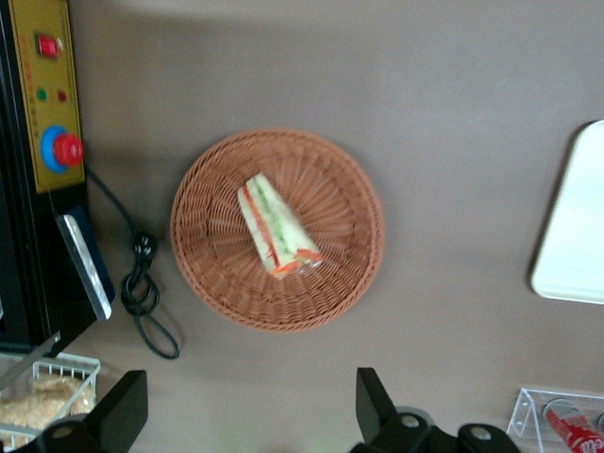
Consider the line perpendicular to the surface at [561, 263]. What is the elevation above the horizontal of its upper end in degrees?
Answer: about 90 degrees
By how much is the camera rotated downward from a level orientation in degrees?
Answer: about 74 degrees
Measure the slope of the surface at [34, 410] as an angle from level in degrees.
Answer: about 44 degrees
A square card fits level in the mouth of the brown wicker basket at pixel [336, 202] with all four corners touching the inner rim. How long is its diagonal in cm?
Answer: about 27 cm
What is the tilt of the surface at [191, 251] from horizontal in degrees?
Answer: about 44 degrees
